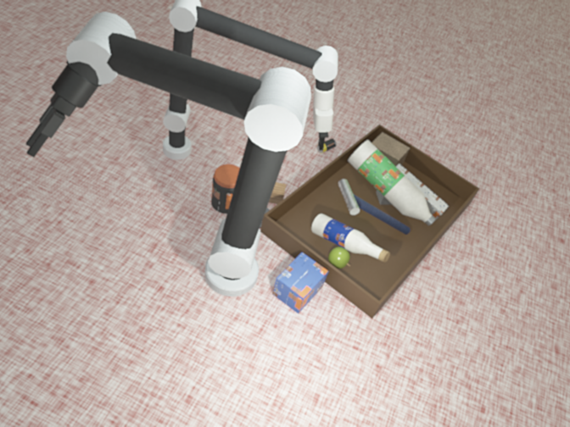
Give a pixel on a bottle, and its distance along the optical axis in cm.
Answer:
(347, 237), 143.7 cm

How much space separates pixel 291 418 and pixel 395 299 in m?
0.445

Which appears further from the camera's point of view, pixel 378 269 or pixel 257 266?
pixel 378 269

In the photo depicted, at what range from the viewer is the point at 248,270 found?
4.262 ft

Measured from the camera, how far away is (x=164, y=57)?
105.7cm

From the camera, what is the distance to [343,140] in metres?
1.850

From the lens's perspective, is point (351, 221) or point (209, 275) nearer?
point (209, 275)

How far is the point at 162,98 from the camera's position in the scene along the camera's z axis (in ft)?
6.048

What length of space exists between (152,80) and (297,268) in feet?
1.916

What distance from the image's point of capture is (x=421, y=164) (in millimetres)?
1783

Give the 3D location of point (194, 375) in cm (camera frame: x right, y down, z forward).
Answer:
(-20.7, 37.3, 123.8)

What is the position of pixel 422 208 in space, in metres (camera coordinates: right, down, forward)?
(0.407, -0.014, 1.558)

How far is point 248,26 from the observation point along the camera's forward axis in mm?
1355

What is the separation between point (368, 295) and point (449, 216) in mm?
493

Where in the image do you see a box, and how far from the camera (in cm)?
[299,282], 134.8 cm

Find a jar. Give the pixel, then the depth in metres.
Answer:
(223, 186), 1.471 metres

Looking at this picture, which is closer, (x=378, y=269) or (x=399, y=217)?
(x=378, y=269)

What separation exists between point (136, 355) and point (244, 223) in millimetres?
400

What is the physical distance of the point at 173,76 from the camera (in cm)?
104.2

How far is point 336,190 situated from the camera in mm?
1685
